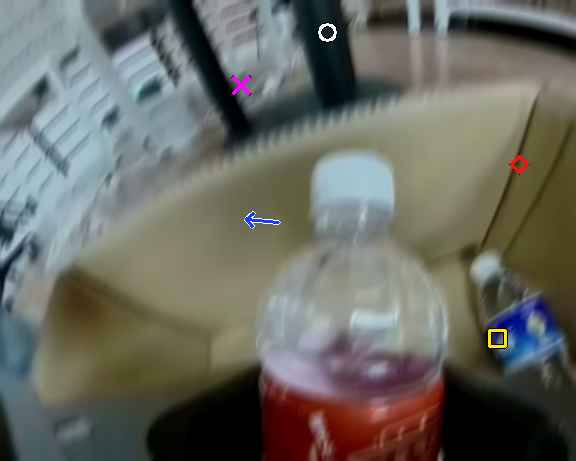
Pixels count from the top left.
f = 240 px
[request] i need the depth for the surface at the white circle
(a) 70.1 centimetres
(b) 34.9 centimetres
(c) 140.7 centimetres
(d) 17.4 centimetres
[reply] (b) 34.9 centimetres
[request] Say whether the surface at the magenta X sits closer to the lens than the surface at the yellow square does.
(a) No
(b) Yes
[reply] (a) No
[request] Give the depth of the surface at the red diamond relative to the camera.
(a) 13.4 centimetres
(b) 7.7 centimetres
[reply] (a) 13.4 centimetres
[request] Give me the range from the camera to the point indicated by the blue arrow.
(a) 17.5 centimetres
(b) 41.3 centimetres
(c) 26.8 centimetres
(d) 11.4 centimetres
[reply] (a) 17.5 centimetres
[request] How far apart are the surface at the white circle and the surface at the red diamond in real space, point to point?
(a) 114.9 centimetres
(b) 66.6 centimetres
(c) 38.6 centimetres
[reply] (c) 38.6 centimetres
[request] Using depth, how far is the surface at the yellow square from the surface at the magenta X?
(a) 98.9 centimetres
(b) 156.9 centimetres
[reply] (b) 156.9 centimetres
